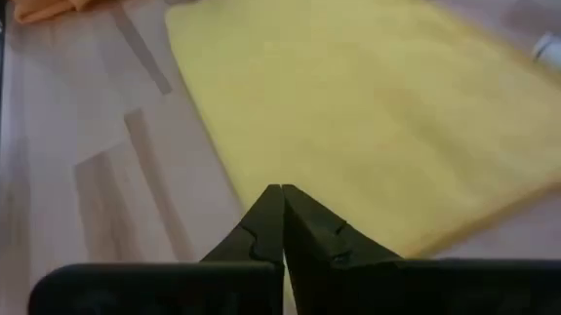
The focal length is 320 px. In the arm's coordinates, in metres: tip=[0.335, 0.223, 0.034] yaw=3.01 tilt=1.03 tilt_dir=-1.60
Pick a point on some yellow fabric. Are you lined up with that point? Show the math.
Yellow fabric: pixel (369, 104)
Where the gripper would land if it went straight down: (292, 250)
Offset right in the image ≈ 0.057 m
Offset up in the image ≈ 0.091 m
Image right, in the arm's axes = (cos(yaw), sin(yaw)) = (cos(3.01), sin(3.01)) = (-0.991, 0.131)
Image up, in the arm's axes = (-sin(yaw), cos(yaw)) = (-0.131, -0.991)
Move = offset right * image right + offset up * image up = 0.057 * (-0.991, 0.131) + 0.091 * (-0.131, -0.991) = (-0.068, -0.083) m
New position = tip + move = (0.335, 0.223) + (-0.068, -0.083) = (0.267, 0.140) m
Length of the move = sqrt((-0.068)^2 + (-0.083)^2) = 0.107 m
Lined up (within 0.02 m)? 0.107 >= 0.02, so no
